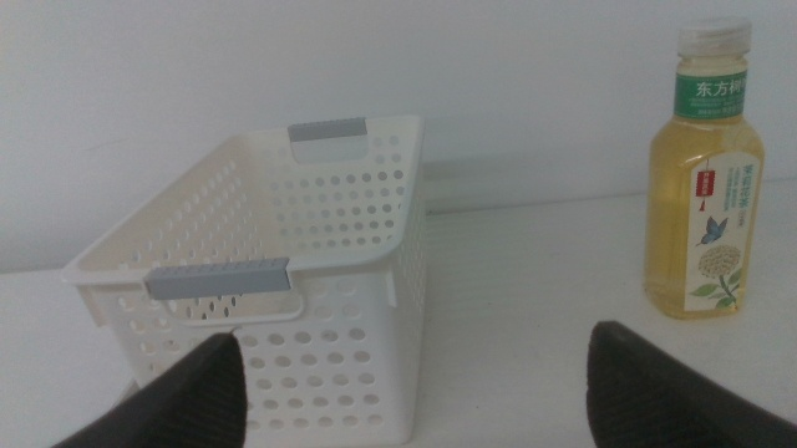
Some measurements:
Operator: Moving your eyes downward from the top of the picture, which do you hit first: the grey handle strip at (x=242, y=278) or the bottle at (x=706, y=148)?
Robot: the bottle
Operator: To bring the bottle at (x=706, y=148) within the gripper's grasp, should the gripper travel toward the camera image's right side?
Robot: yes
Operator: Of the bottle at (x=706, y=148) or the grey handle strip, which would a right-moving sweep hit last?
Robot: the bottle
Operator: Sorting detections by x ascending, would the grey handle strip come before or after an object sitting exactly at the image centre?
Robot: before
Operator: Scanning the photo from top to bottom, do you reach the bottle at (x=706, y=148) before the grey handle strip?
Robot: yes
